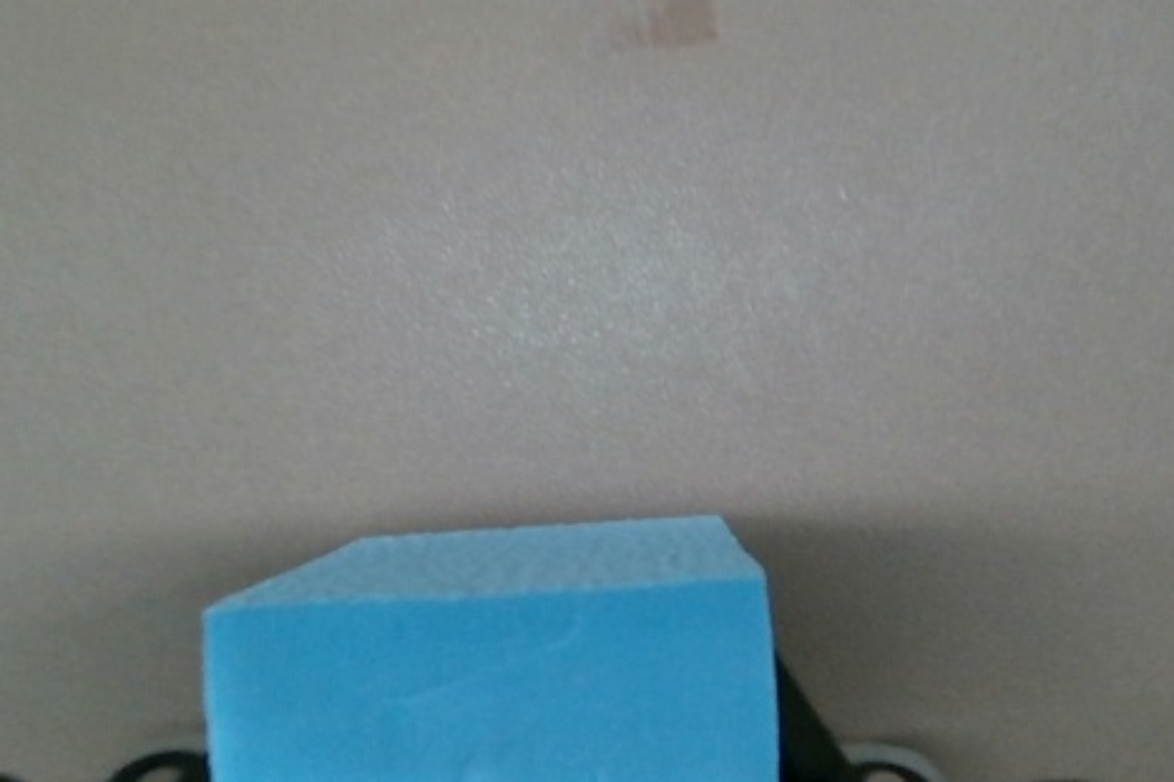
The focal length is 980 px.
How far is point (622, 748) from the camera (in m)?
0.101
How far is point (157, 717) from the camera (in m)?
0.147
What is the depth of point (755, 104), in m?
0.152
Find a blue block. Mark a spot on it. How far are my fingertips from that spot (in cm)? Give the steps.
Where the fingertips would meet: pixel (545, 675), depth ≈ 16.4 cm
Blue block: pixel (524, 712), depth ≈ 10.2 cm
Forward = object depth - fingertip depth = 10.2 - 16.4 = -6.2 cm
Right of the fingertips ≈ 0.2 cm
Down from the fingertips ≈ -2.0 cm
Distance = √(forward² + right² + down²) = √((-6.2)² + 0.2² + (-2.0)²) = 6.5 cm
